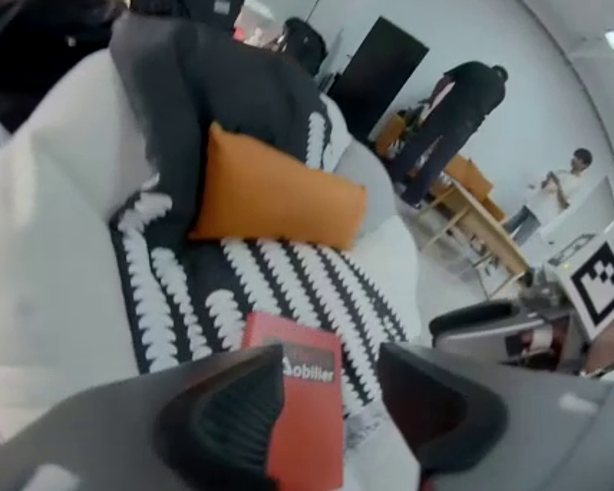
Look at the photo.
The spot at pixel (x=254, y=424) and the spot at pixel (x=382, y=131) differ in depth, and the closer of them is the spot at pixel (x=254, y=424).
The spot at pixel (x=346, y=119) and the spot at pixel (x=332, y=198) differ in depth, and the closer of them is the spot at pixel (x=332, y=198).
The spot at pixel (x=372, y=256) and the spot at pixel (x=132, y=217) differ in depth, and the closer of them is the spot at pixel (x=132, y=217).
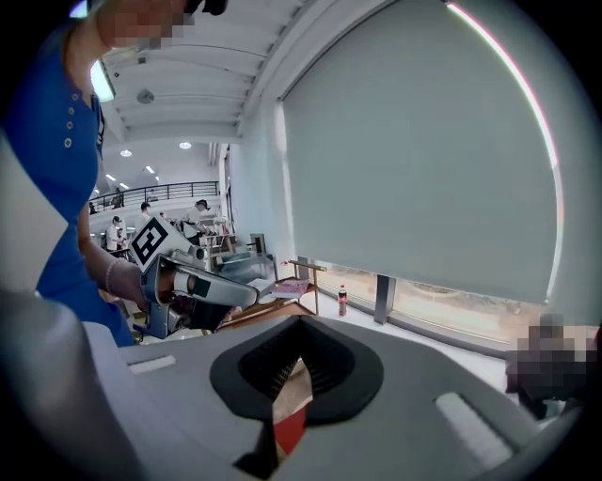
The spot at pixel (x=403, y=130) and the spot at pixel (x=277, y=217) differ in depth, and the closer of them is the spot at pixel (x=403, y=130).
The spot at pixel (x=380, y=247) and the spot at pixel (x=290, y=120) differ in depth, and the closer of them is the spot at pixel (x=380, y=247).
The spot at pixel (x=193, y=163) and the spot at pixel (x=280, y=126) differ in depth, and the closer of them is the spot at pixel (x=280, y=126).
